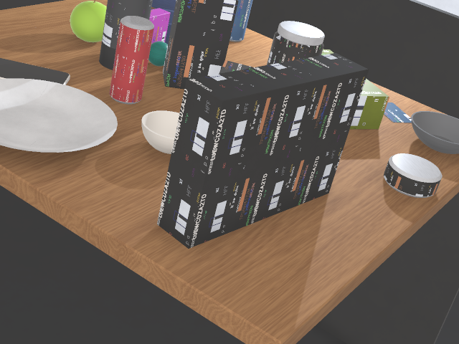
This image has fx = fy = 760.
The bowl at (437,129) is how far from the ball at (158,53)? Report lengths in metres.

0.53 m

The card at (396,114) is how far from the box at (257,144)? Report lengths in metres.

0.61 m

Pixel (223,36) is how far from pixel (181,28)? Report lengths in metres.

0.07 m

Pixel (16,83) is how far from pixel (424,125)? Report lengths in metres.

0.72 m

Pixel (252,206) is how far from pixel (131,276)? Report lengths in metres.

1.16 m

